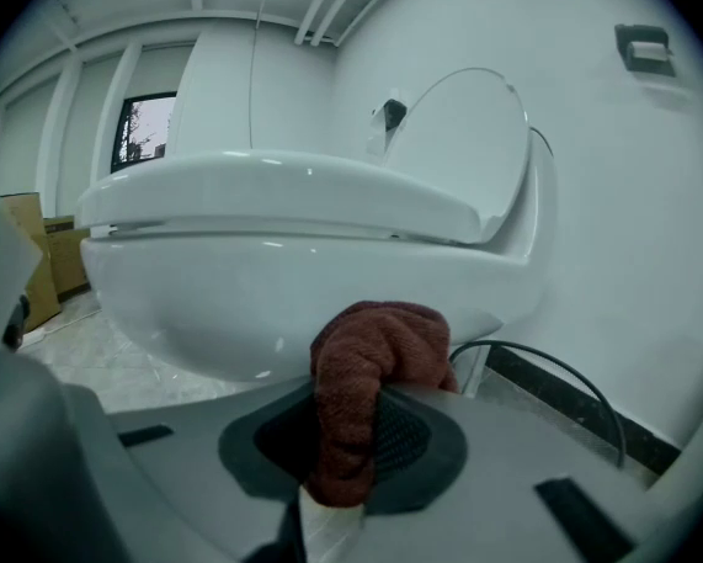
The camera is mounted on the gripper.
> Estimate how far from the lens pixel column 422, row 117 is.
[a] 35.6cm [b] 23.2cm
[a] 35.6cm
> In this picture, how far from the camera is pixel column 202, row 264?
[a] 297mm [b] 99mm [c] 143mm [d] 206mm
[b] 99mm
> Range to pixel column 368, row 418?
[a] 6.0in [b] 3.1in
[b] 3.1in
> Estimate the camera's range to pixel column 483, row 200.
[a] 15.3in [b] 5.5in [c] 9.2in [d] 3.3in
[c] 9.2in
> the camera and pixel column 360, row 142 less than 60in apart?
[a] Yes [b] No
[a] Yes
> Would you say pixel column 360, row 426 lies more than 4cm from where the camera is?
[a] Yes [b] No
[a] Yes
